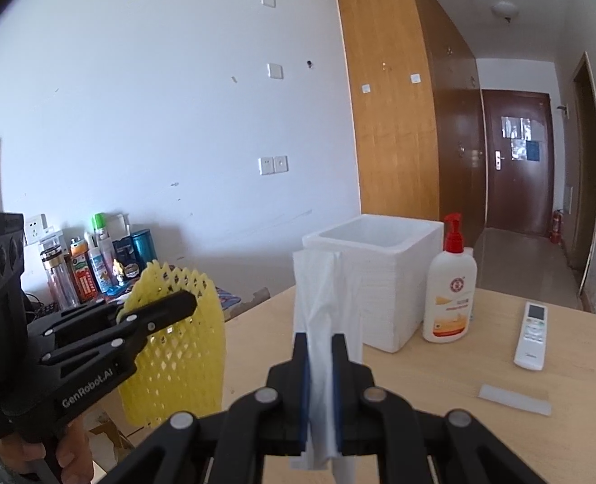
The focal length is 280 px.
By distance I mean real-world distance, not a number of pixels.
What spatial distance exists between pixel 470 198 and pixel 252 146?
2.176 meters

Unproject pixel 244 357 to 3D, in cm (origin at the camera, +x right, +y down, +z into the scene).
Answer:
(-8.8, 18.2, 41.2)

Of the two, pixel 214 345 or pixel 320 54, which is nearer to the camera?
pixel 214 345

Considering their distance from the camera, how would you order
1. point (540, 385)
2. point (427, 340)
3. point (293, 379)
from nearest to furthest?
point (293, 379) < point (540, 385) < point (427, 340)

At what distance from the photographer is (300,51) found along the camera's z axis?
1371 mm

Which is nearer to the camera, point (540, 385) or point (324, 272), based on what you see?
point (324, 272)

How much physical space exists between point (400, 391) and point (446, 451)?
294 millimetres

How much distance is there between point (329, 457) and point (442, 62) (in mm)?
2261

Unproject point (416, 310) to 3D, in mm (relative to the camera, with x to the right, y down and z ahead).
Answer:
(180, 103, 385)

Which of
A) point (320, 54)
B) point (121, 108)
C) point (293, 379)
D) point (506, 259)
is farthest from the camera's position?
point (506, 259)

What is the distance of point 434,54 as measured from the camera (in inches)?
54.47

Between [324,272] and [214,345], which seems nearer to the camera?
[324,272]

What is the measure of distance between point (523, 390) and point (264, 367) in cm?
37.5

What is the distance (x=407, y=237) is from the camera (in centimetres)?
47.2

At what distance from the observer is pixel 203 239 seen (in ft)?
3.782

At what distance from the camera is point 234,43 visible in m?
1.082

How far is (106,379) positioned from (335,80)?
192.3cm

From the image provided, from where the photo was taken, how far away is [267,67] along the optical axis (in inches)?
48.89

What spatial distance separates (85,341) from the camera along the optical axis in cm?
11.0

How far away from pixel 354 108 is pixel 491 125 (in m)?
2.619

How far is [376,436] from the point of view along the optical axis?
0.060m

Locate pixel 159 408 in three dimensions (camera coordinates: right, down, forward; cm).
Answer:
(-9.6, 10.7, 14.4)

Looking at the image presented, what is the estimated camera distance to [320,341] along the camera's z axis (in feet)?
0.351
